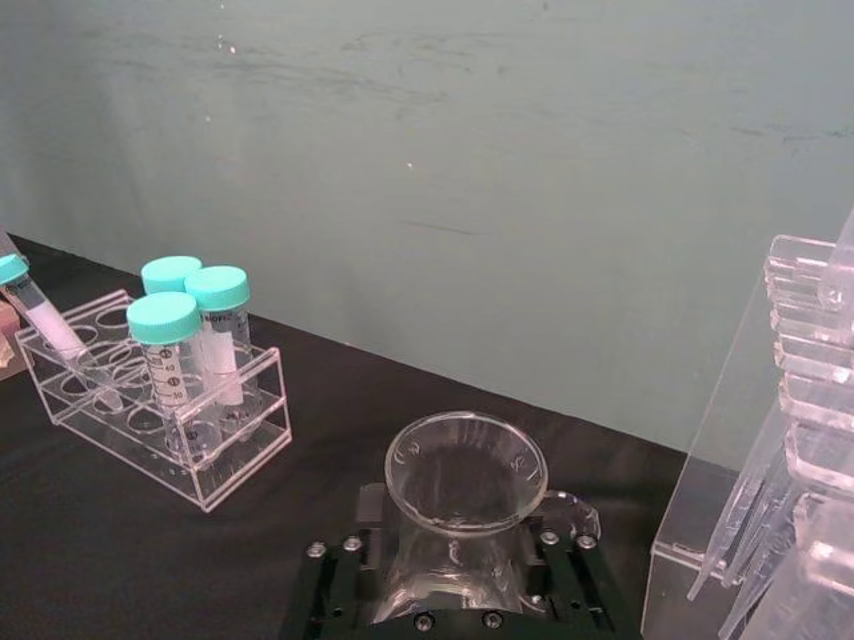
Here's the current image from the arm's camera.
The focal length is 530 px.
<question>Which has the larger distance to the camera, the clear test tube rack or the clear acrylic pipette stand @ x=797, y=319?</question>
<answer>the clear test tube rack</answer>
